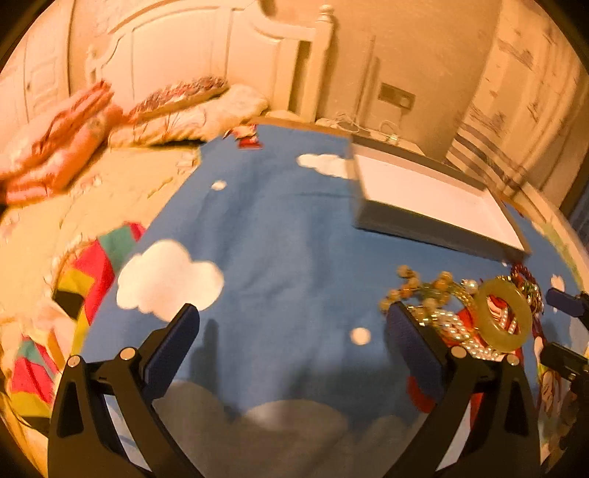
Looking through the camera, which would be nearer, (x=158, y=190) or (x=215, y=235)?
(x=215, y=235)

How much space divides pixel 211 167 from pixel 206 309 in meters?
0.167

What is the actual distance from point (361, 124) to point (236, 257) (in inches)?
40.98

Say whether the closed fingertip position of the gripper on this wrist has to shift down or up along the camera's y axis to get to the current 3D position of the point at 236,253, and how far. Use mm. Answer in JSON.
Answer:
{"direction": "up", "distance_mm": 27}

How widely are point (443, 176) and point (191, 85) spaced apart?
84.2cm

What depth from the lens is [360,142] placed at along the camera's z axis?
0.300 m

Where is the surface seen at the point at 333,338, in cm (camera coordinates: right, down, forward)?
(2.4, 5.9, 12.9)

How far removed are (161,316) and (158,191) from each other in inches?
17.53

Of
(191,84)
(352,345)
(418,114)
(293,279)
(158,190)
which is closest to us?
(352,345)

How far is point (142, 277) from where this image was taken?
0.425 ft

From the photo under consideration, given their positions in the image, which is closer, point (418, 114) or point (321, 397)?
point (321, 397)

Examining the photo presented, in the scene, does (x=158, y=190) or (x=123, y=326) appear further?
(x=158, y=190)

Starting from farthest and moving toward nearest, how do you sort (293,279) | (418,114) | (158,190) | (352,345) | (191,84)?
1. (418,114)
2. (191,84)
3. (158,190)
4. (293,279)
5. (352,345)

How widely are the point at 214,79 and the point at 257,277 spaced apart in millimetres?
910

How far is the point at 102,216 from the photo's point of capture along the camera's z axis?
1.235 ft

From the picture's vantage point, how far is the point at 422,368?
6.9cm

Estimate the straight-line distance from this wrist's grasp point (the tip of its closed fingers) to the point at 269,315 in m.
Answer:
0.018

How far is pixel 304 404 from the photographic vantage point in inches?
3.89

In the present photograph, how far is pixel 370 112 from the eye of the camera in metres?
0.897

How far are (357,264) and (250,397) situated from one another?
123 millimetres

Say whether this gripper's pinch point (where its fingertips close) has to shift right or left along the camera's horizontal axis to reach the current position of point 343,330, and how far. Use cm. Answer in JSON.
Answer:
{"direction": "right", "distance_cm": 3.2}

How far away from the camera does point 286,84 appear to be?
833mm

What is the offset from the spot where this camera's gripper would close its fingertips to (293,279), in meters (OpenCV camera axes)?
(0.000, -0.009, 0.025)

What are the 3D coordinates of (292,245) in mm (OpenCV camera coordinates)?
(-1, 2, 176)

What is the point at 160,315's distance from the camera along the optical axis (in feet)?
0.388

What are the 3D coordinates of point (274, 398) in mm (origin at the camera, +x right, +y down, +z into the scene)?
(-10, 83, 100)

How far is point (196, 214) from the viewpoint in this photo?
0.583 ft
